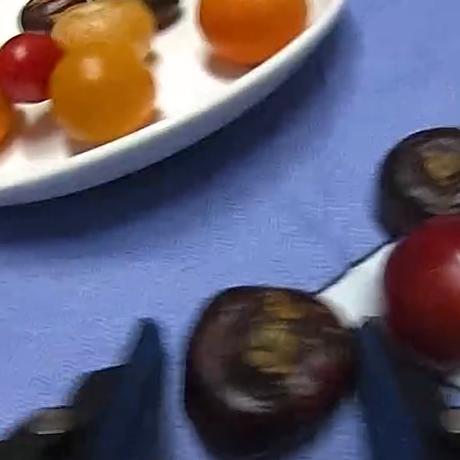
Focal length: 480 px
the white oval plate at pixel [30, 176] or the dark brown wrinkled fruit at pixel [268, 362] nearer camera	dark brown wrinkled fruit
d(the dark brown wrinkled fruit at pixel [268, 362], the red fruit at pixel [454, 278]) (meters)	0.045
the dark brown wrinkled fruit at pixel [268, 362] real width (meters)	0.039
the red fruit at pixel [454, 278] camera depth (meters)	0.098
